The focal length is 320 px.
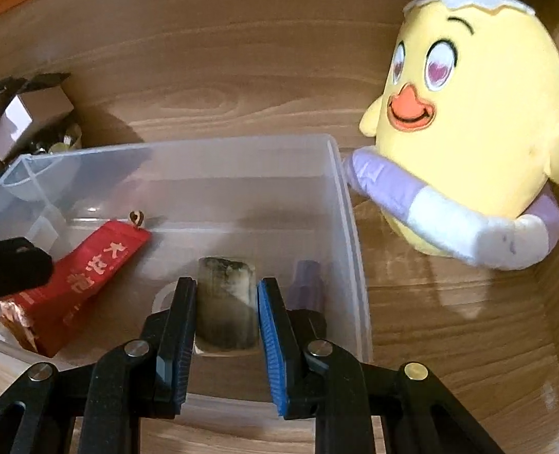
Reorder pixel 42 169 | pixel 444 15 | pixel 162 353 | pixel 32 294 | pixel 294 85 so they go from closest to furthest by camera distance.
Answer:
pixel 162 353 → pixel 444 15 → pixel 32 294 → pixel 42 169 → pixel 294 85

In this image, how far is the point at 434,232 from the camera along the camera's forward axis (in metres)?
0.14

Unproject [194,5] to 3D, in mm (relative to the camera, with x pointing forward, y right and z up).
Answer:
(212, -63, 184)

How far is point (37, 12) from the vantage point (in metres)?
0.19

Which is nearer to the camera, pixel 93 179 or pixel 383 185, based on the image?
pixel 383 185

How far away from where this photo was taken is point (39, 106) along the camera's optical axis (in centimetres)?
22.2

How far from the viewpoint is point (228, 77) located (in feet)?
0.86

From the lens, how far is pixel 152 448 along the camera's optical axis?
0.441ft

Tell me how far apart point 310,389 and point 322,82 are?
0.843 feet

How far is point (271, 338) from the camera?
9.3 centimetres

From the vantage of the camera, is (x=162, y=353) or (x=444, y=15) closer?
(x=162, y=353)

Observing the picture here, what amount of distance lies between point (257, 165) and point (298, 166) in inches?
1.06

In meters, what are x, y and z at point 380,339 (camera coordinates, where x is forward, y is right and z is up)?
(0.181, 0.064, -0.068)

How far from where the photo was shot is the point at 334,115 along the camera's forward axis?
0.29 m

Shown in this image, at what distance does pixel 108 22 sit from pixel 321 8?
0.19 m

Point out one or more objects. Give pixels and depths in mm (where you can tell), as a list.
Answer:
- red snack package [16, 319]: 152 mm
- clear plastic box [178, 147]
- small grey block [227, 306]: 119 mm
- purple tube [307, 286]: 184 mm
- red packet [96, 275]: 200 mm

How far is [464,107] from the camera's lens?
13.5 centimetres

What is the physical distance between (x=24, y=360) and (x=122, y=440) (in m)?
0.09
